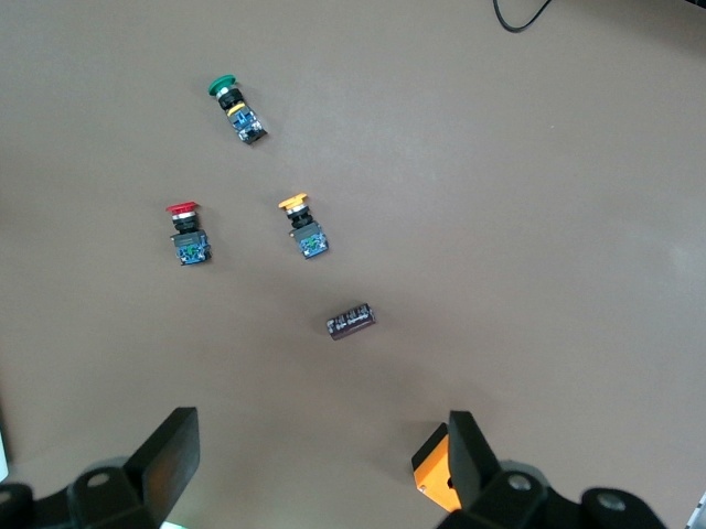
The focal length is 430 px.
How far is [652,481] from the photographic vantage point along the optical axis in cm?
62.2

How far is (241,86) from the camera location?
53.9 centimetres

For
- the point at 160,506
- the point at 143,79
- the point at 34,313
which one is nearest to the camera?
the point at 160,506

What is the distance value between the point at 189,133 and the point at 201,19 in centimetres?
14.0

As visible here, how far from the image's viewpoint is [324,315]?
0.583 m

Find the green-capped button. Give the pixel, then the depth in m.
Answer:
(235, 107), 0.512 m

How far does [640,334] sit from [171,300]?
0.649 meters

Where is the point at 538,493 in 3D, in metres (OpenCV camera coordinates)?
(0.044, 0.054, 0.101)

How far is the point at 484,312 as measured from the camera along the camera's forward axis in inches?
22.97

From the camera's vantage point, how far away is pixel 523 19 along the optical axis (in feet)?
1.733

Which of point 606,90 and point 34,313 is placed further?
point 34,313

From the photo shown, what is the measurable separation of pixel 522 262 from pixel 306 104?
0.353 m

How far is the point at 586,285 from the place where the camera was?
578 millimetres

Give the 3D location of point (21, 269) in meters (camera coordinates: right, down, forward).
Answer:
(-0.452, 0.004, 0.572)

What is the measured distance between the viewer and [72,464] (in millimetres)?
615

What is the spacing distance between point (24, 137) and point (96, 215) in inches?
5.16

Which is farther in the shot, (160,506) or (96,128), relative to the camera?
(96,128)

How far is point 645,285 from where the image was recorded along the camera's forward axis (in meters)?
0.579
